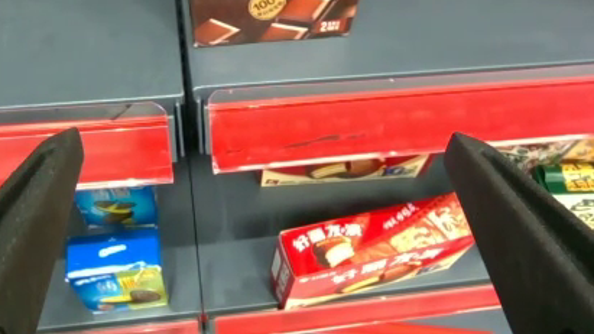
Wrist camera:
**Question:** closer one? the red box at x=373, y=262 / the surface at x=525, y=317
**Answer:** surface at x=525, y=317

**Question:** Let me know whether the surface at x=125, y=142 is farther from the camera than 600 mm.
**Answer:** no

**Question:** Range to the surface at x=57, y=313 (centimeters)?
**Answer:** 56.8

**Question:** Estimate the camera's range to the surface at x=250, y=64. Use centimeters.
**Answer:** 27.7

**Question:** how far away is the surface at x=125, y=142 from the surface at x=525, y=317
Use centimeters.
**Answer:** 21.3

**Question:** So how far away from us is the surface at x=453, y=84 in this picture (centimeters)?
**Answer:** 29.2

